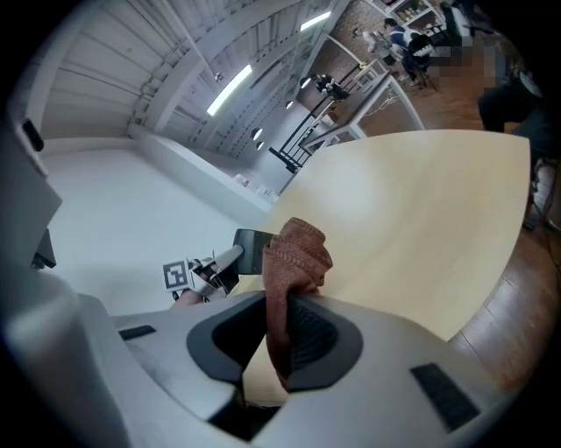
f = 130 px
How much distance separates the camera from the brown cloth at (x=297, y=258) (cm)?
9.9
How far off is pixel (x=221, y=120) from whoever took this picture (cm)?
271.2
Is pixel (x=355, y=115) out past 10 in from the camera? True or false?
true
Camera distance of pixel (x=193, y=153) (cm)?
159.3
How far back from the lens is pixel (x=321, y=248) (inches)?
4.1
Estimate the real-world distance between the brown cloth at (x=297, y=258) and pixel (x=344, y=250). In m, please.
0.184
